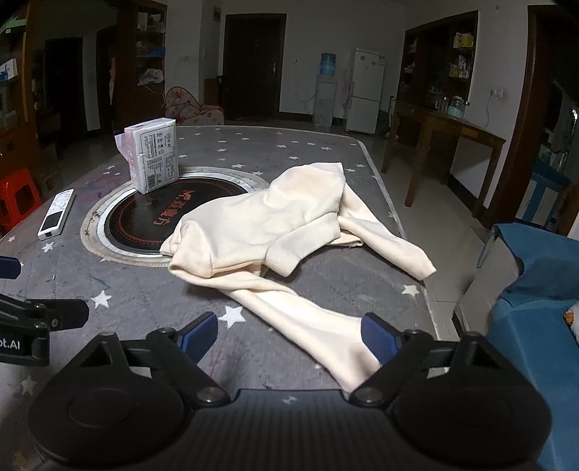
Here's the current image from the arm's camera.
Q: If you stretched a string from the cream garment located at (274, 232) straight to the spot at (145, 91), how long would it be in feet?
A: 13.0
Q: How far is the spot at (204, 341) away from the spot at (415, 107) in feet?
A: 7.5
Q: Quick one: depth of the cream garment located at (274, 232) in feet?
A: 0.9
